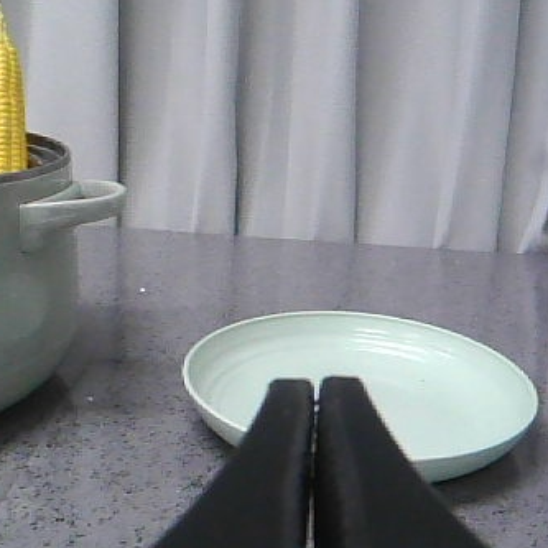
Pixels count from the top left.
Input: Whether the green plate at 435,395 is to the gripper's right. Yes or no?
Output: yes
Input: what depth is the green plate at 435,395 at
Use centimetres. Number only.
Output: 48.2
